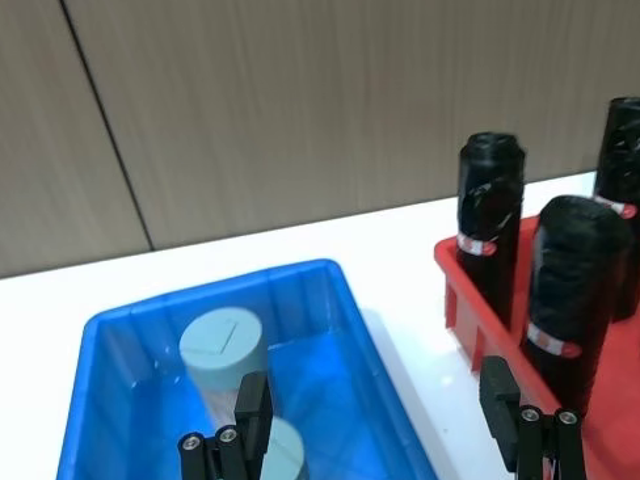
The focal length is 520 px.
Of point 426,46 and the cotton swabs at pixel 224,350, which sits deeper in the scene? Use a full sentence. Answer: Of point 426,46 and the cotton swabs at pixel 224,350, the one farther from the camera is point 426,46.
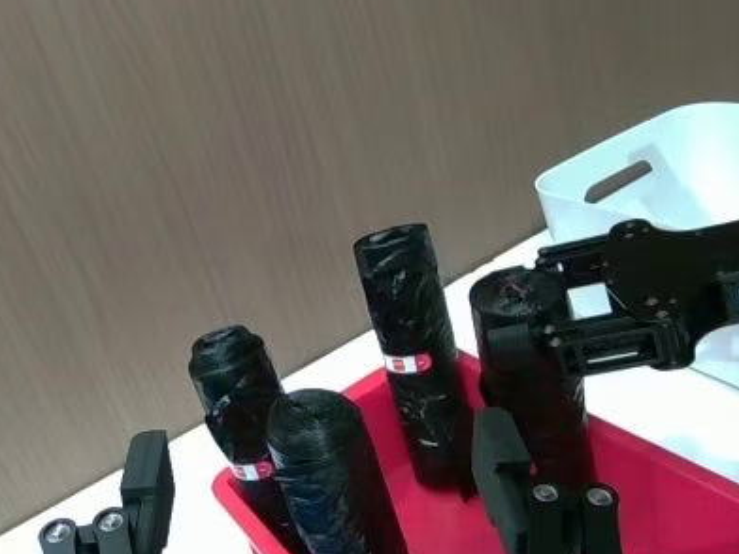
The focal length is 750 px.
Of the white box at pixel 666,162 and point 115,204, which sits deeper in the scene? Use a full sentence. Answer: Of the white box at pixel 666,162 and point 115,204, the one farther from the camera is the white box at pixel 666,162.
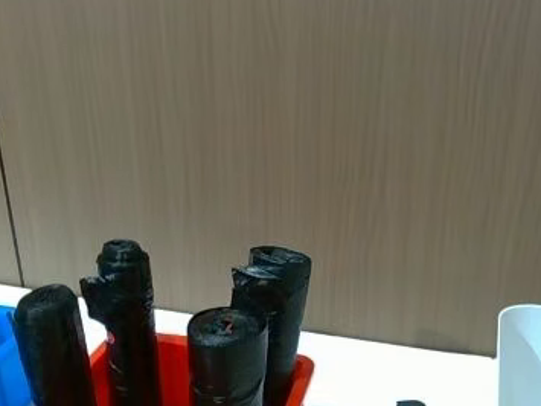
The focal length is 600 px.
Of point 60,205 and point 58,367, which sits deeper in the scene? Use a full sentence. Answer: Of point 60,205 and point 58,367, the one farther from the camera is point 60,205.
